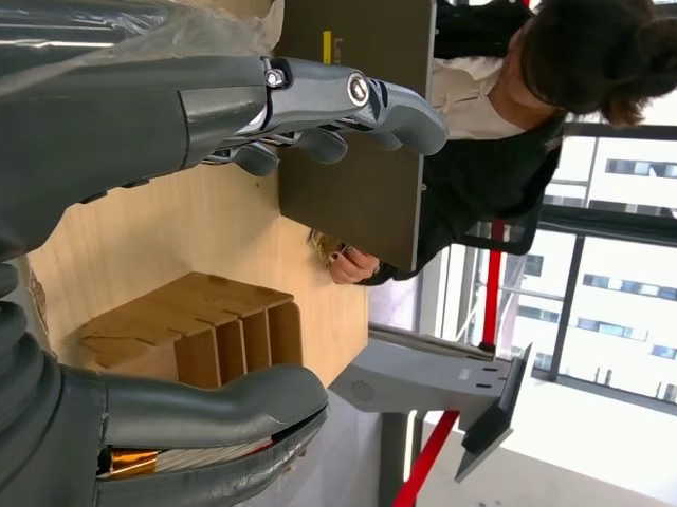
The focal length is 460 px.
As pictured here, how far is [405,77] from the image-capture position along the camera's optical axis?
1.179 ft

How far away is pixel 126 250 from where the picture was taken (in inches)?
15.13

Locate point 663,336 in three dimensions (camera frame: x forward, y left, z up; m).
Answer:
(2.742, -1.946, -0.498)

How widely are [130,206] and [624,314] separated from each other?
3097 millimetres

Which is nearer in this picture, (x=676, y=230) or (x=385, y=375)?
(x=385, y=375)

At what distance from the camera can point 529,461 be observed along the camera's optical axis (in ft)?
7.126

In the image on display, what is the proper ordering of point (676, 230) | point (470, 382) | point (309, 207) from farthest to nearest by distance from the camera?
point (676, 230), point (470, 382), point (309, 207)

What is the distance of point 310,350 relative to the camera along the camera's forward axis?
678 millimetres

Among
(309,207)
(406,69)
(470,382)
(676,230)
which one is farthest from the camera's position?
(676,230)

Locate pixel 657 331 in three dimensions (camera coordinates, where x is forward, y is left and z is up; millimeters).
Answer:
(2747, -1911, -467)

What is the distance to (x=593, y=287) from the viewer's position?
9.192ft

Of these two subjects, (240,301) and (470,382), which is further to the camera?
(470,382)

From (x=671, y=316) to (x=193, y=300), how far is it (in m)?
3.139

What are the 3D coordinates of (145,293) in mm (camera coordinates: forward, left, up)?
(408, 175, -36)

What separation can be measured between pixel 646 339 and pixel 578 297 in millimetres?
463

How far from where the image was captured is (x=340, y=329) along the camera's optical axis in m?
0.751

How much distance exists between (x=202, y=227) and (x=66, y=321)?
0.502 ft

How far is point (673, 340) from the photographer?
2.730 m

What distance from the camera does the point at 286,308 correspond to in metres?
0.402

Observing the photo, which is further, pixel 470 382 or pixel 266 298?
pixel 470 382

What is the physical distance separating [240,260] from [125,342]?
19.5cm

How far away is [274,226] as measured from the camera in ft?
1.824

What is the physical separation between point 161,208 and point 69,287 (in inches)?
4.06
